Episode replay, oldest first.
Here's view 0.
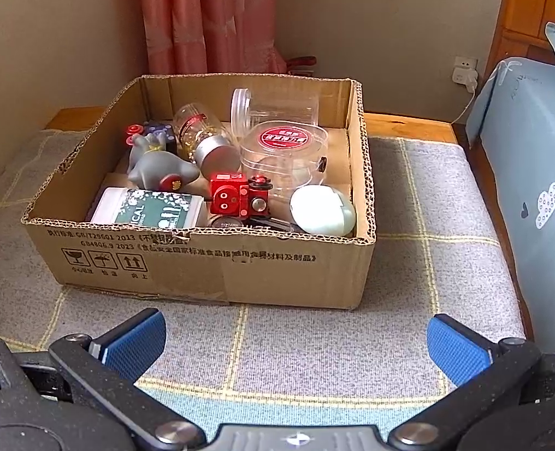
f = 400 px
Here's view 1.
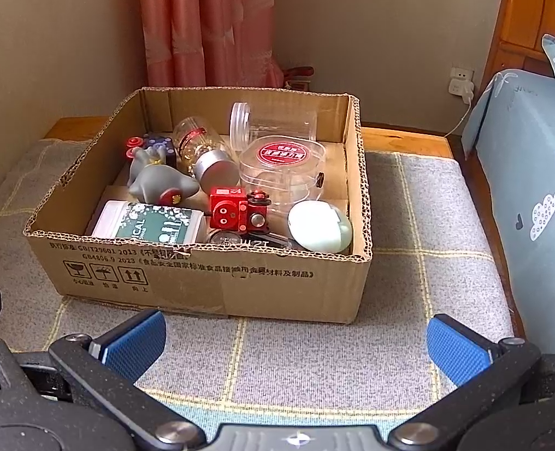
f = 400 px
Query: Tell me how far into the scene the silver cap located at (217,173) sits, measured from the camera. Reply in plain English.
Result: Somewhere near 36.4 centimetres.
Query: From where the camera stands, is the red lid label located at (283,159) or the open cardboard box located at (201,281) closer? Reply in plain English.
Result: The open cardboard box is closest.
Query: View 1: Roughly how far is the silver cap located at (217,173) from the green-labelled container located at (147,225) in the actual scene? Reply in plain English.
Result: They're about 9.0 centimetres apart.
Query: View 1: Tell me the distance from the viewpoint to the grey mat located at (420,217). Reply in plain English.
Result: I'd say 39.6 centimetres.
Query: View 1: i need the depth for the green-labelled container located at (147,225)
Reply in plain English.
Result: The camera is 30.1 centimetres from the green-labelled container located at (147,225).
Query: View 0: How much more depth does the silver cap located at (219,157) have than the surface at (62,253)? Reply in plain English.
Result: My estimate is 7.8 centimetres.
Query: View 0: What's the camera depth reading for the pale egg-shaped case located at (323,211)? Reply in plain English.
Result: Looks like 31.4 centimetres.
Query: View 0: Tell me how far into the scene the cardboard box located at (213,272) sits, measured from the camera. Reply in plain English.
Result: Looks like 27.4 centimetres.
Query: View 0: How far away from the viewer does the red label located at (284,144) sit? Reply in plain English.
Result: 35.0 centimetres from the camera.
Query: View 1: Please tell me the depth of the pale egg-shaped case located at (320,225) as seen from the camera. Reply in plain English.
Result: 32.1 centimetres from the camera.
